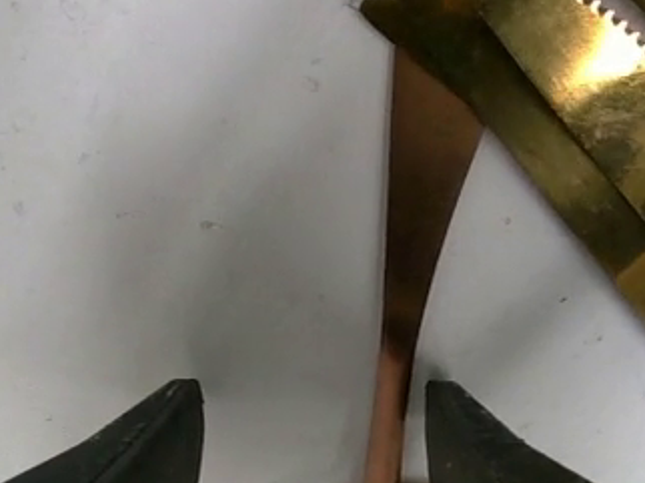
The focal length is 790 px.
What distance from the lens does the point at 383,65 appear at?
0.12m

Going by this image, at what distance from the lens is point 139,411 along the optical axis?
0.409ft

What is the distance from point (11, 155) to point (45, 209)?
0.01m

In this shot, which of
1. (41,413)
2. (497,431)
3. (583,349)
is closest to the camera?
(497,431)

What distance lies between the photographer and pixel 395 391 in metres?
0.15

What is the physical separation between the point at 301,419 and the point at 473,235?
0.05m

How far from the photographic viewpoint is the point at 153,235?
0.442ft

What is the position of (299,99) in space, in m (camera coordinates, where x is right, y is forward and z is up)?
(-0.003, 0.120, 0.021)

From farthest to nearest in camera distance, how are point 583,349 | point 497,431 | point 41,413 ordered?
point 41,413 → point 583,349 → point 497,431

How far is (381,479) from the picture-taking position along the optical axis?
0.16m

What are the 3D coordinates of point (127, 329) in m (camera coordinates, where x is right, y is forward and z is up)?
(-0.036, 0.146, -0.017)

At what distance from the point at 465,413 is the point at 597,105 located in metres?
0.05

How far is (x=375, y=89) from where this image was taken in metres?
0.12

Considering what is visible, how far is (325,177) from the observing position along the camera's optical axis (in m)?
0.13

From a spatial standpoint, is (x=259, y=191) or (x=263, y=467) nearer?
(x=259, y=191)

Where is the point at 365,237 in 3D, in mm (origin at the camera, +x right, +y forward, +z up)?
(7, 131, 0)

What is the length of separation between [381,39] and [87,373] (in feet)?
0.28

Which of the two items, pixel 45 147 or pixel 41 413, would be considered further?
pixel 41 413

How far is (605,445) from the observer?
0.15 meters

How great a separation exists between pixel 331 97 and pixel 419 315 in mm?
42

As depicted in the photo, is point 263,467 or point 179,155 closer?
point 179,155

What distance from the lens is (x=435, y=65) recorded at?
11.5 cm
